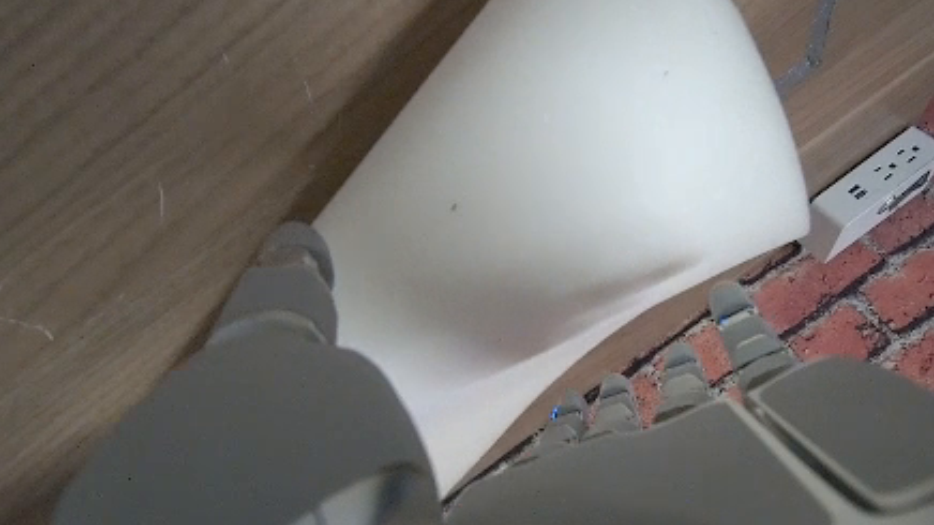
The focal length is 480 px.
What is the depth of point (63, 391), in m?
0.215
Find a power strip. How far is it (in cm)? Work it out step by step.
Location: (883, 170)
Opposite edges: (854, 170), (888, 214)
Size in pixels = √((888 - 854)² + (214 - 170)²) = 56 px
True size ≈ 5.8 cm
Depth = focal length × true size / size in pixels = 480 × 5.8 / 56 = 49.7 cm
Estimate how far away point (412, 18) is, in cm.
18.4
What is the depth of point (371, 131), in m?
0.207
